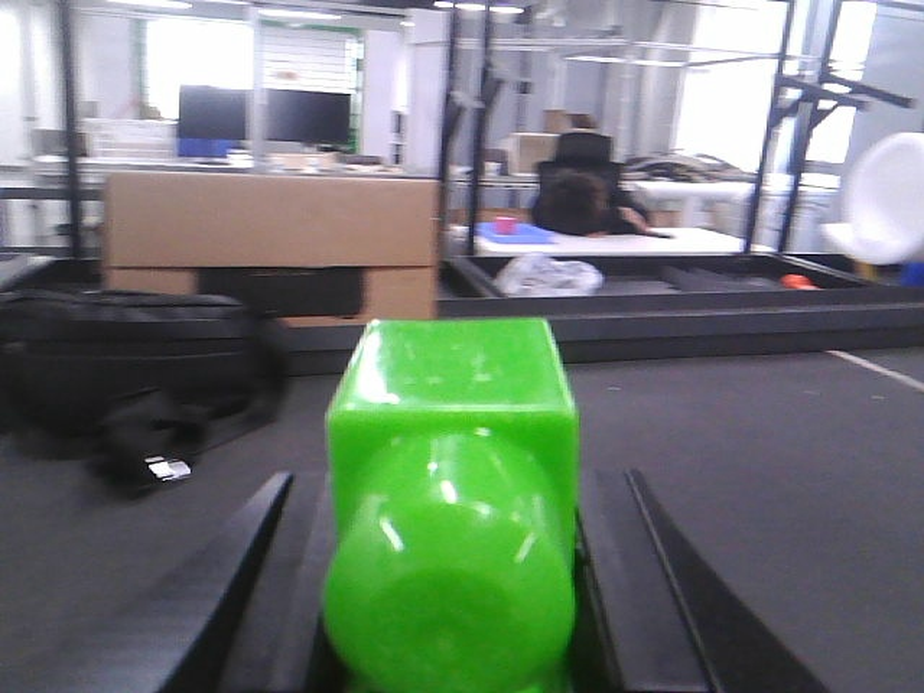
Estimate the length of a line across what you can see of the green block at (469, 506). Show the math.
Real size ~ 3.1 cm
Edges: (334, 506), (576, 506)
Size in pixels = 576 - 334 = 242 px
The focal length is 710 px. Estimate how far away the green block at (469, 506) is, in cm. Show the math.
Depth = focal length * real size / size in pixels = 710 * 3.1 / 242 = 9.1 cm
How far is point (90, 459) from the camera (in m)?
0.71
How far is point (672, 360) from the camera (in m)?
1.17
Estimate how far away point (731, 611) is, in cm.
8.4
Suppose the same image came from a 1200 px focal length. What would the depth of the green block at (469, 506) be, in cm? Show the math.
Depth = focal length * real size / size in pixels = 1200 * 3.1 / 242 = 15.4 cm
